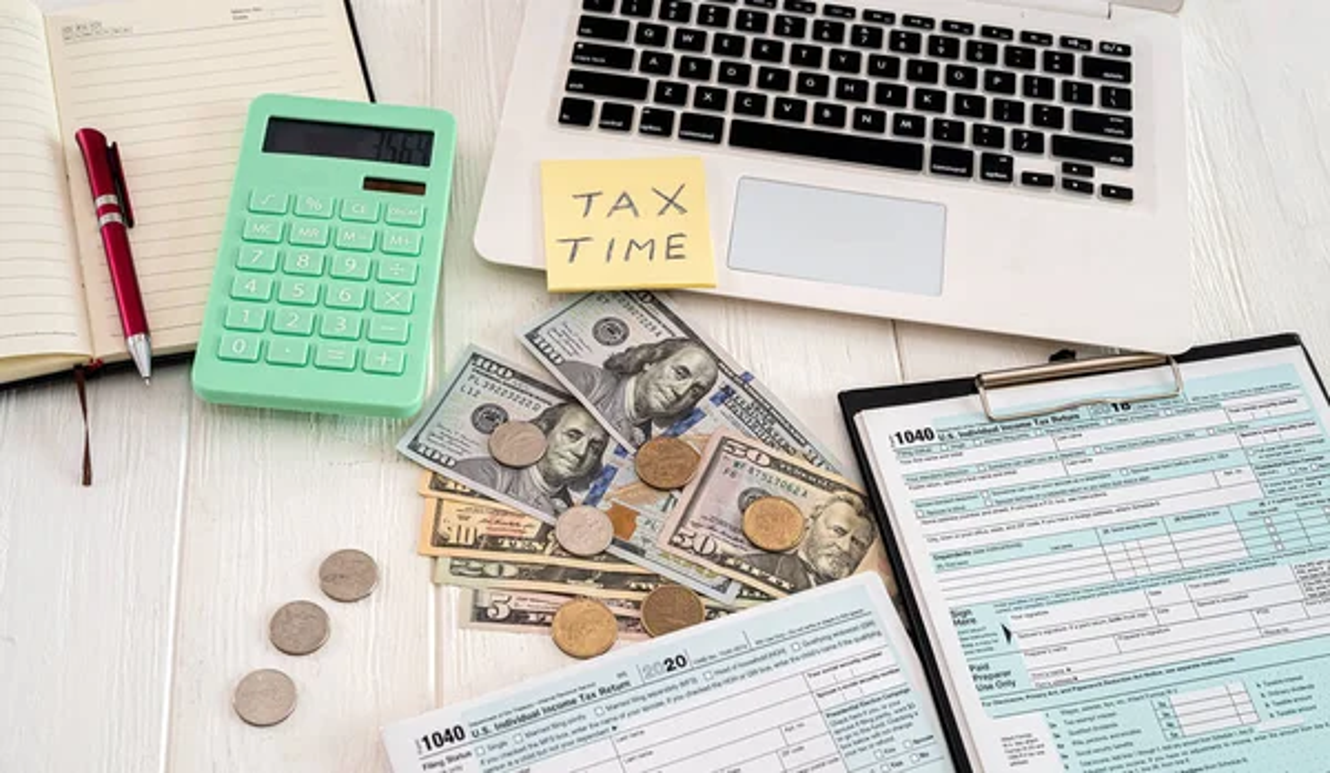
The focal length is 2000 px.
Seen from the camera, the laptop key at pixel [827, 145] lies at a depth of 957 mm.
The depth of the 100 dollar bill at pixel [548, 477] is 882 mm.
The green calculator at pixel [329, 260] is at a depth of 900 mm.
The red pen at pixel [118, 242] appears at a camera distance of 899 mm.
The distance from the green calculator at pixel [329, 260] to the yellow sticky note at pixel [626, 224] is 140 mm.
